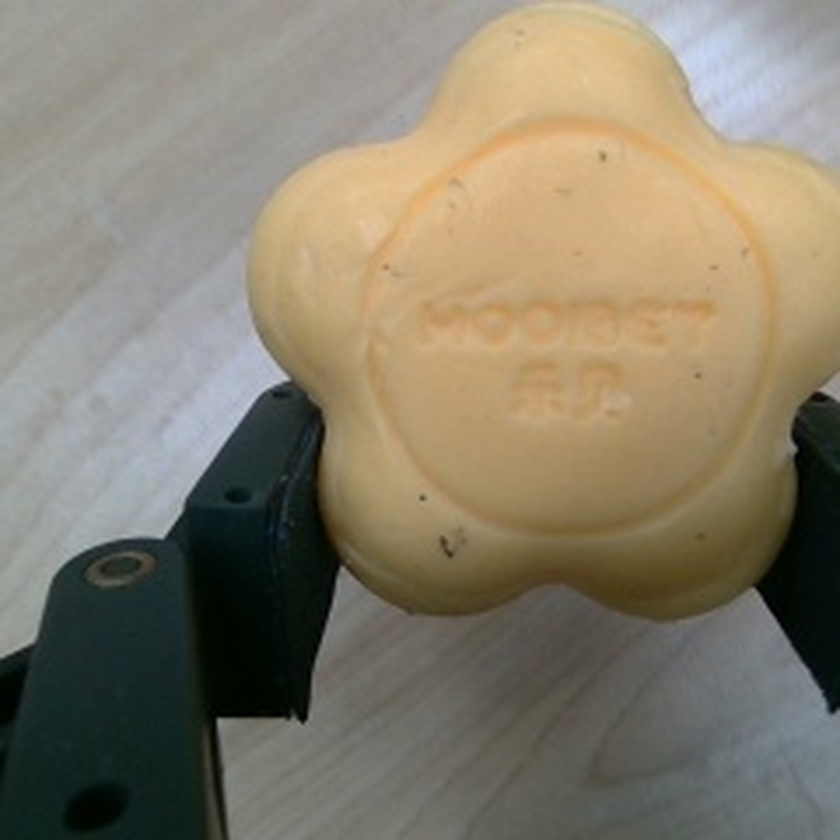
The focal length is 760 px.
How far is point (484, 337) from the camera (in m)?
0.062
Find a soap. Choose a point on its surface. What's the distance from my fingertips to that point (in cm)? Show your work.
Where the fingertips would meet: pixel (530, 433), depth ≈ 11.2 cm
Soap: pixel (561, 281), depth ≈ 6.0 cm
Forward = object depth − fingertip depth = 6.0 − 11.2 = -5.2 cm
Right of the fingertips ≈ -0.2 cm
Down from the fingertips ≈ -1.3 cm
Distance = √(forward² + right² + down²) = √((-5.2)² + (-0.2)² + (-1.3)²) = 5.4 cm
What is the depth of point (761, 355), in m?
0.062
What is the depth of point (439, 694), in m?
0.141
